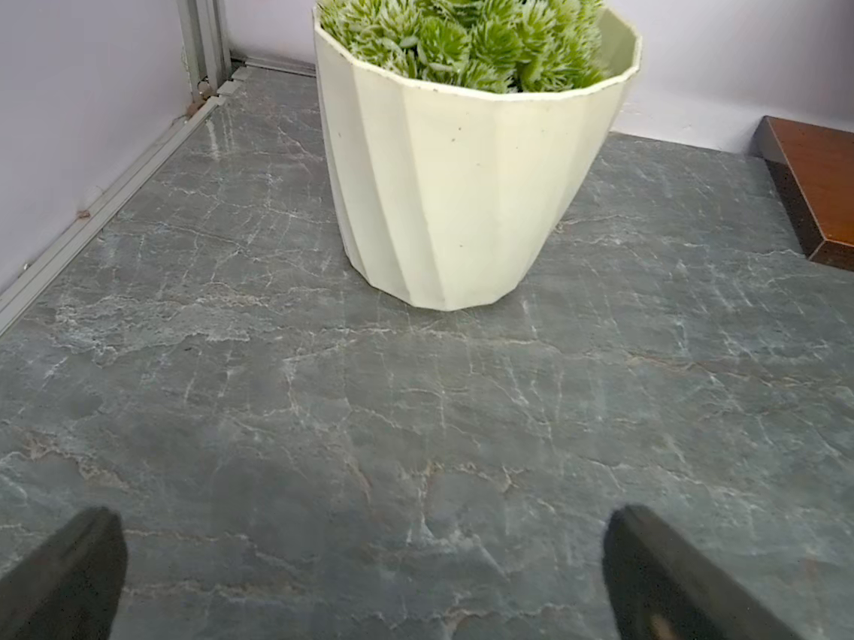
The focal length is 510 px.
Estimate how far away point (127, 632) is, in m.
0.163
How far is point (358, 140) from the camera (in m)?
0.199
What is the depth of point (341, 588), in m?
0.174
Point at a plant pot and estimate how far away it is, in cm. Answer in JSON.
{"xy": [456, 169], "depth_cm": 18.6}
